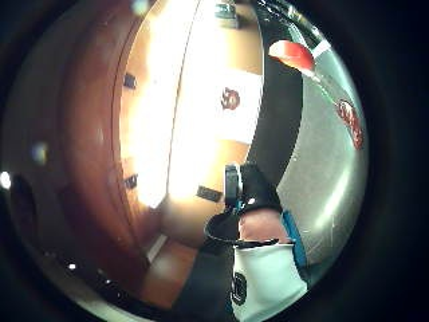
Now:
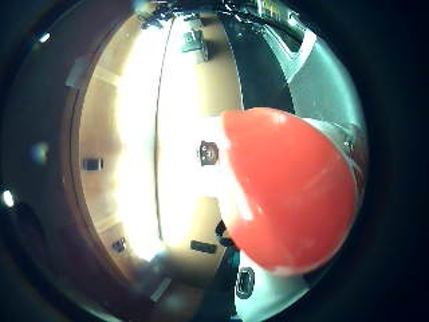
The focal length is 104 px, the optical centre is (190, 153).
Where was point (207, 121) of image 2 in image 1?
[232, 73]
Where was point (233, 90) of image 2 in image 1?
[258, 56]
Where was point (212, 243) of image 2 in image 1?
[218, 190]
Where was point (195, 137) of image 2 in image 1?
[218, 84]
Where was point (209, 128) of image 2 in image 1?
[234, 79]
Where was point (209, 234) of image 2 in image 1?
[217, 181]
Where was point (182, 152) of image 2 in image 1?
[205, 96]
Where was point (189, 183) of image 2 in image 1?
[208, 125]
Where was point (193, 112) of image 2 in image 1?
[220, 64]
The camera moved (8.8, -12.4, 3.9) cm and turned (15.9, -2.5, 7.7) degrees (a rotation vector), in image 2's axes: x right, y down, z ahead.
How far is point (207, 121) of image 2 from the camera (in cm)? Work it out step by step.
Match in image 1: (232, 73)
Lens distortion: too large to triangulate
Depth by eye ≈ 37.1 cm
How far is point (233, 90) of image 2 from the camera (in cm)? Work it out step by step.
Match in image 1: (258, 56)
Lens distortion: too large to triangulate
Depth by eye ≈ 33.4 cm
